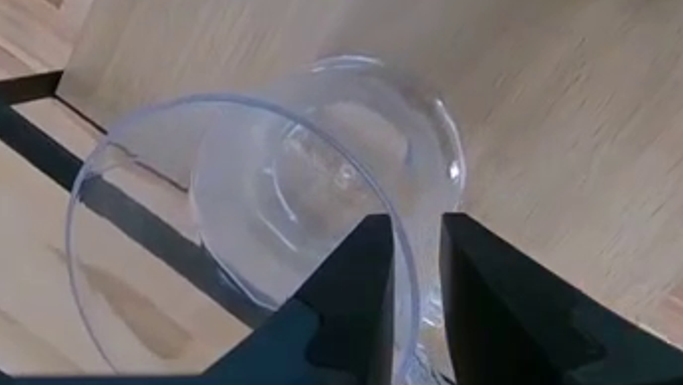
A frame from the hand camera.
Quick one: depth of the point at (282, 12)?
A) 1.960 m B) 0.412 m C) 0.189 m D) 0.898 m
C
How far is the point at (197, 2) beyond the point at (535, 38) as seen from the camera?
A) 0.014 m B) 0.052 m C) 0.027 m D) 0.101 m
C
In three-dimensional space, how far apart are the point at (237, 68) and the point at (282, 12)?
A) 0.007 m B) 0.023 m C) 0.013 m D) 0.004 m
B
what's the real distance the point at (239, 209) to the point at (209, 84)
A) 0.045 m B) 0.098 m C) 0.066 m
A
